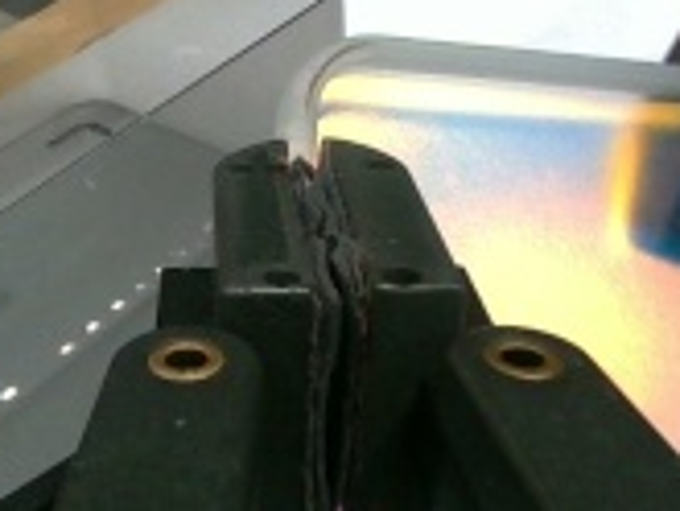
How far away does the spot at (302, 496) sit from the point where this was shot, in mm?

roughly 86 mm

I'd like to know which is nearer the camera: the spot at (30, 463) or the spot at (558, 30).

the spot at (30, 463)

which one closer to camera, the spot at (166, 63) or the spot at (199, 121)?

the spot at (199, 121)

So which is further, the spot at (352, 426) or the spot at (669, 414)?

the spot at (669, 414)

